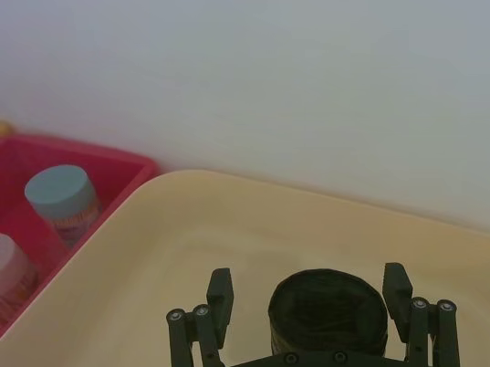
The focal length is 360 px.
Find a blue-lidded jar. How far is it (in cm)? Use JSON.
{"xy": [59, 192], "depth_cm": 29.9}
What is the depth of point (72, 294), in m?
0.26
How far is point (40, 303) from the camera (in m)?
0.24
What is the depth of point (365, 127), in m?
0.28
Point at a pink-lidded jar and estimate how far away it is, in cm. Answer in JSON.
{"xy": [19, 276], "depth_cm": 26.0}
